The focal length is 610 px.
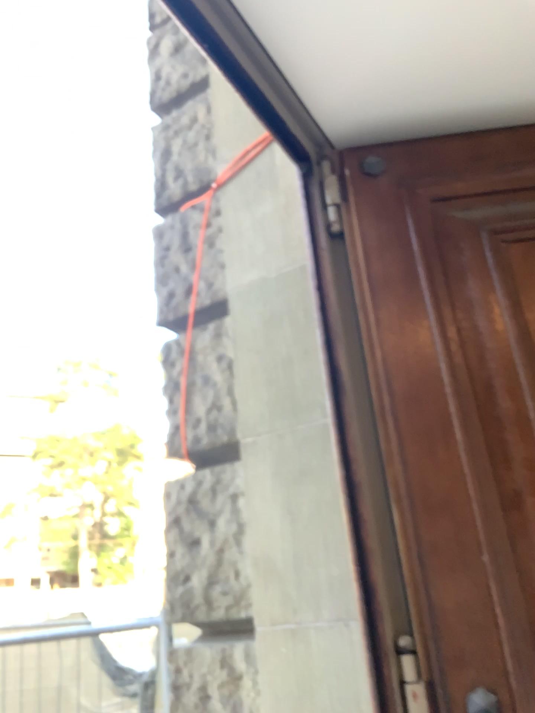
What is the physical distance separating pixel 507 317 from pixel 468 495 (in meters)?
0.43

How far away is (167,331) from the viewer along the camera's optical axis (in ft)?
7.23

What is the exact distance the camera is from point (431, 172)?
1612 mm

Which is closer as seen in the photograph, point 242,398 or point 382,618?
point 382,618

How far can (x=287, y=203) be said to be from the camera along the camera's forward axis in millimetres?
1938

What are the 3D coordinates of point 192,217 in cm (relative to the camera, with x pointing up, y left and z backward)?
(49, 28, -226)

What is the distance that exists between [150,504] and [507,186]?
1.49 meters

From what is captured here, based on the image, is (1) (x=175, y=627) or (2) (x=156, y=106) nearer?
(1) (x=175, y=627)

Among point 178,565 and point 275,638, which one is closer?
point 275,638

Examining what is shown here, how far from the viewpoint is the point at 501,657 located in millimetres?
1187

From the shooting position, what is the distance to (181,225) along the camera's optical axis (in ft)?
7.51

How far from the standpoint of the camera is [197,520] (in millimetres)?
1890

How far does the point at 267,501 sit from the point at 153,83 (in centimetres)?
190

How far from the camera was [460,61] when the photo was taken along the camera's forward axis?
60.3 inches

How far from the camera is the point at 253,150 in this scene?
210 centimetres

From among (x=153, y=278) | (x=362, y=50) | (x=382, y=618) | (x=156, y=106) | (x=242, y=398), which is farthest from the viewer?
(x=156, y=106)

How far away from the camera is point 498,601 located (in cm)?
122

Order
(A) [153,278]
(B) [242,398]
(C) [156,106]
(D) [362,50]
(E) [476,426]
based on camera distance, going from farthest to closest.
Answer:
1. (C) [156,106]
2. (A) [153,278]
3. (B) [242,398]
4. (D) [362,50]
5. (E) [476,426]

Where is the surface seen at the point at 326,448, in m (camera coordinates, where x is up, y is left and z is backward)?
(-0.27, -0.16, -1.64)

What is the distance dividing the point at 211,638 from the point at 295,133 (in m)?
1.49

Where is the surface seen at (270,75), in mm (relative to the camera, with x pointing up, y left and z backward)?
(679, -10, -1500)

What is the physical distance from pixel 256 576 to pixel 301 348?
650 mm

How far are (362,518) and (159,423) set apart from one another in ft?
3.13
